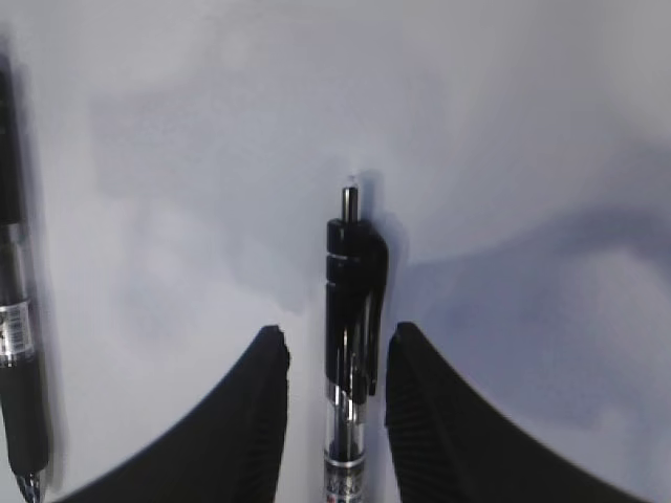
Given the gripper's current pointing direction, how far ahead of the fingertips is the pen @ 358,259?
1.5 cm
How much do the fingers need to go left or right to get in line with the pen @ 358,259?
0.7 cm to the right
Gripper-frame vertical error to the pen @ 358,259?
1.3 cm up
